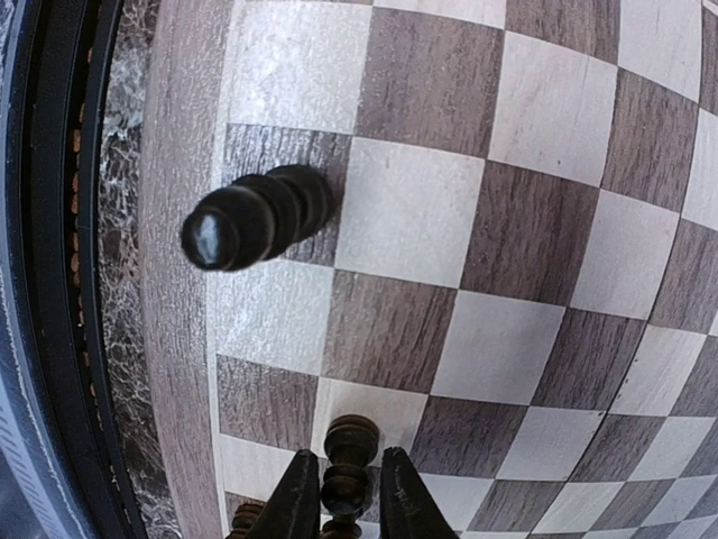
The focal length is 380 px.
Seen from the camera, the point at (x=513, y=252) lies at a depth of 8.3 cm.
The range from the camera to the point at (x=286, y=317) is 9.5 cm.
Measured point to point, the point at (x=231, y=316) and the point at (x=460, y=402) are 6.5 cm apart.
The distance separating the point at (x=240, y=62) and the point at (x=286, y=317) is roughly 6.3 cm.
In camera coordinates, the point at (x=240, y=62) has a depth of 7.7 cm.
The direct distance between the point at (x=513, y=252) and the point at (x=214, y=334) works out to 7.9 cm.
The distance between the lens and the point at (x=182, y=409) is 11.0 cm.
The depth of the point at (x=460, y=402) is 9.7 cm.
